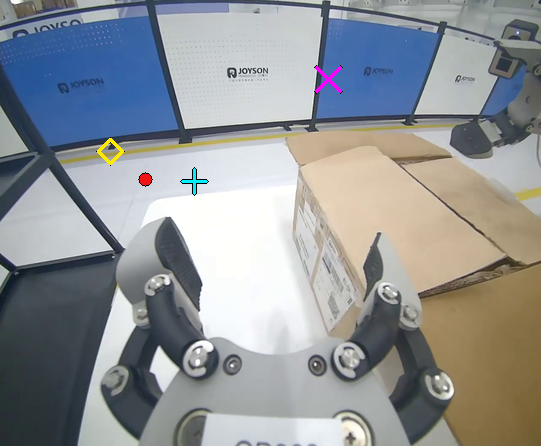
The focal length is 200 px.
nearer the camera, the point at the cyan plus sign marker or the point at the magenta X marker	the point at the cyan plus sign marker
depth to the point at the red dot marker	1.7 m
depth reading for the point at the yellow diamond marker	2.0 m
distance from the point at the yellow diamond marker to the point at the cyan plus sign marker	1.2 m
